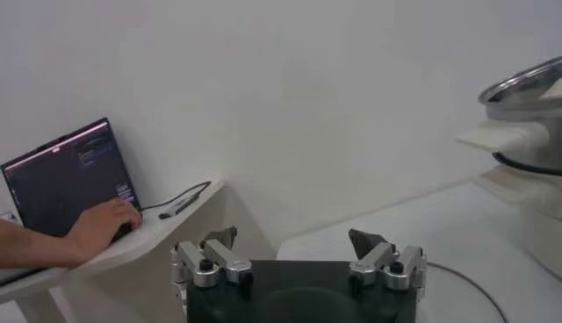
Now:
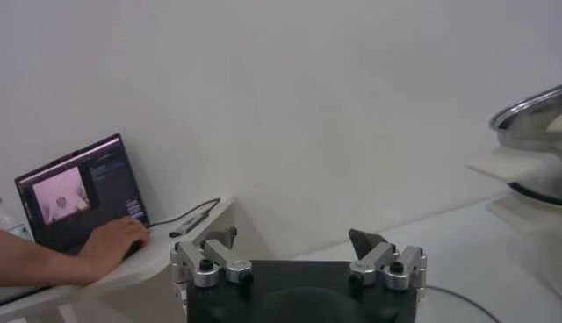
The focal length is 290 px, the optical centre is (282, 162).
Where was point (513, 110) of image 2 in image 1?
[502, 85]
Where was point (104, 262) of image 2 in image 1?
[92, 244]
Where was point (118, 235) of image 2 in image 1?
[106, 217]
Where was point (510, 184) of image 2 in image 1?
[496, 156]
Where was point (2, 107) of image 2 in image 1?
out of view
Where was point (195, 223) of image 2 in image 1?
[185, 204]
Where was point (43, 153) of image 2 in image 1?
[27, 138]
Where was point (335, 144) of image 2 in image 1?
[325, 124]
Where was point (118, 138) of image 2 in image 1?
[106, 122]
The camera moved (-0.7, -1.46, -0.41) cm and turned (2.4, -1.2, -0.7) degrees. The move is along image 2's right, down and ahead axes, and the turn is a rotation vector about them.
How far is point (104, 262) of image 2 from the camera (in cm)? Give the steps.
Match in image 1: (92, 244)
Lens distortion: small
Corrected for the turn = (92, 244) rotated by (-2.4, 1.2, 0.7) degrees = (97, 254)
Shift in y = 254 - 262 = -8 px, too small to triangulate
Depth by eye ≈ 46.0 cm
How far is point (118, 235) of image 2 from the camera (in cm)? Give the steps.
Match in image 1: (106, 217)
Lens distortion: small
Corrected for the turn = (106, 217) rotated by (-2.4, 1.2, 0.7) degrees = (112, 227)
Shift in y = 227 - 235 = -8 px, too small to triangulate
Depth by eye ≈ 50.7 cm
